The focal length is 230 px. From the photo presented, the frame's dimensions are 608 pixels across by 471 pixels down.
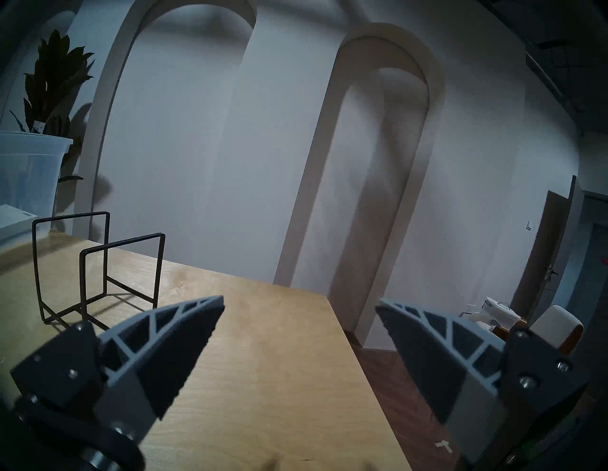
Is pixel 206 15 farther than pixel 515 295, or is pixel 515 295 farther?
pixel 515 295

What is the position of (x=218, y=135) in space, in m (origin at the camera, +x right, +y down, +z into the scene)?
(-0.509, -0.615, 1.376)

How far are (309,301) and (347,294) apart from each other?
135.0 cm

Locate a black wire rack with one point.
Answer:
(99, 262)

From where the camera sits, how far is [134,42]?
1.138m

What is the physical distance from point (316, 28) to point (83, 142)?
1478mm

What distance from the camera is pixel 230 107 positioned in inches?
47.30

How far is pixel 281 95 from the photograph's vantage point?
122.1cm

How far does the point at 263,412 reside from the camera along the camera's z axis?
0.783 ft

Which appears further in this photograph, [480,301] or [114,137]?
[480,301]

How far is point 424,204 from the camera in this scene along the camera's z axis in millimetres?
1513

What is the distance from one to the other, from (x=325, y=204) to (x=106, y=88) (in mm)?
1570

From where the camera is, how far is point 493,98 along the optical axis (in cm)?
142.4

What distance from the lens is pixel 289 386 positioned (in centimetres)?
28.6

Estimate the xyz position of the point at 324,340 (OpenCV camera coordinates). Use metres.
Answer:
(0.043, 0.190, 0.404)

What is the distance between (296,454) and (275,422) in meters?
0.043

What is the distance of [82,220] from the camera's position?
125.7cm

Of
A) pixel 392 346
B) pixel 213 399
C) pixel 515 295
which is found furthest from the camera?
pixel 515 295
